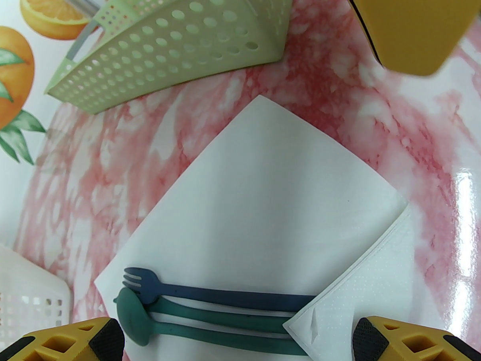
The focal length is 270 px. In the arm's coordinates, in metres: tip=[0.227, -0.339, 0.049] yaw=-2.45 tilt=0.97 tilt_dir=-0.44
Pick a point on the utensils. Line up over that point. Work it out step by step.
Utensils: at (227, 316)
Spot straight below the gripper: (264, 322)
Error right in the picture ≈ -0.021 m
Error up in the picture ≈ 0.003 m
Picture right, in the arm's axes = (cos(yaw), sin(yaw)) = (cos(-2.45), sin(-2.45)) = (-0.770, -0.638)
Picture up, in the arm's axes = (-sin(yaw), cos(yaw)) = (0.638, -0.770)
Move = error right · picture right + error up · picture up = -0.021 · (-0.770, -0.638) + 0.003 · (0.638, -0.770) = (0.018, 0.011) m
Goal = tip + move = (0.227, -0.339) + (0.018, 0.011) = (0.245, -0.328) m
Length of the move = √(0.018² + 0.011²) = 0.021 m
Lined up before the move (within 0.02 m)? 0.021 ≥ 0.02, so no
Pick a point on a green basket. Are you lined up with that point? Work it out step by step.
Green basket: at (168, 51)
Spot straight below the gripper: (264, 322)
Error right in the picture ≈ -0.049 m
Error up in the picture ≈ 0.185 m
Picture right, in the arm's axes = (cos(yaw), sin(yaw)) = (cos(-2.45), sin(-2.45)) = (-0.770, -0.638)
Picture up, in the arm's axes = (-sin(yaw), cos(yaw)) = (0.638, -0.770)
Move = error right · picture right + error up · picture up = -0.049 · (-0.770, -0.638) + 0.185 · (0.638, -0.770) = (0.156, -0.111) m
Goal = tip + move = (0.227, -0.339) + (0.156, -0.111) = (0.383, -0.450) m
Length of the move = √(0.156² + (-0.111)²) = 0.191 m
Lined up (within 0.02 m)? 0.191 ≥ 0.02, so no
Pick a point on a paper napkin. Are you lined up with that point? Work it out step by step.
Paper napkin: at (267, 198)
Spot straight below the gripper: (264, 322)
Error right in the picture ≈ 0.004 m
Error up in the picture ≈ 0.066 m
Picture right, in the arm's axes = (cos(yaw), sin(yaw)) = (cos(-2.45), sin(-2.45)) = (-0.770, -0.638)
Picture up, in the arm's axes = (-sin(yaw), cos(yaw)) = (0.638, -0.770)
Move = error right · picture right + error up · picture up = 0.004 · (-0.770, -0.638) + 0.066 · (0.638, -0.770) = (0.039, -0.053) m
Goal = tip + move = (0.227, -0.339) + (0.039, -0.053) = (0.266, -0.392) m
Length of the move = √(0.039² + (-0.053)²) = 0.066 m
Lined up (within 0.02 m)? 0.066 ≥ 0.02, so no
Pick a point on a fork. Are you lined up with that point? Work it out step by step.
Fork: at (147, 284)
Spot straight below the gripper: (264, 322)
Error right in the picture ≈ -0.070 m
Error up in the picture ≈ 0.020 m
Picture right, in the arm's axes = (cos(yaw), sin(yaw)) = (cos(-2.45), sin(-2.45)) = (-0.770, -0.638)
Picture up, in the arm's axes = (-sin(yaw), cos(yaw)) = (0.638, -0.770)
Move = error right · picture right + error up · picture up = -0.070 · (-0.770, -0.638) + 0.020 · (0.638, -0.770) = (0.067, 0.029) m
Goal = tip + move = (0.227, -0.339) + (0.067, 0.029) = (0.294, -0.310) m
Length of the move = √(0.067² + 0.029²) = 0.073 m
Lined up (within 0.02 m)? 0.073 ≥ 0.02, so no
